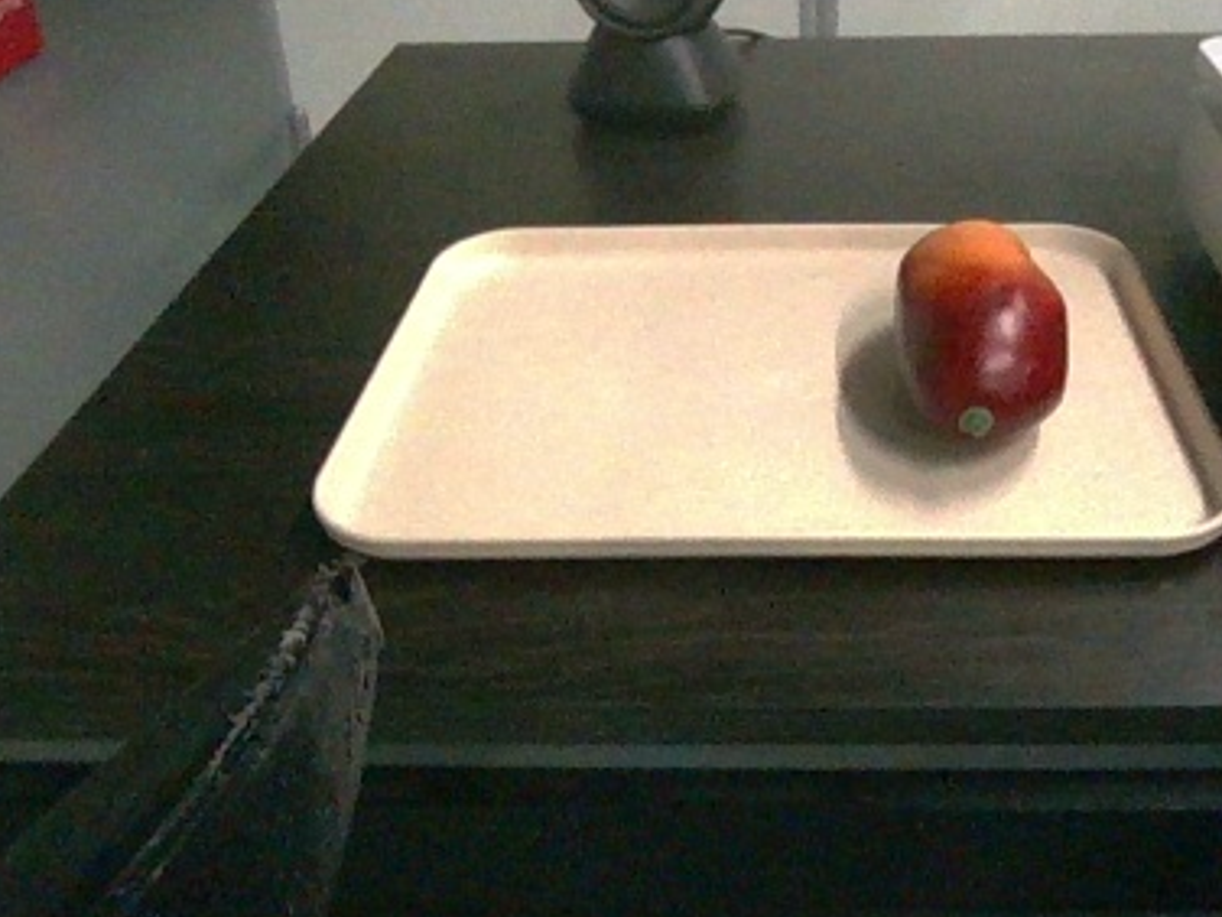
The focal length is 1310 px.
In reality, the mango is 5.7 centimetres wide.
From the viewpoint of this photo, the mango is 43.4 centimetres away.
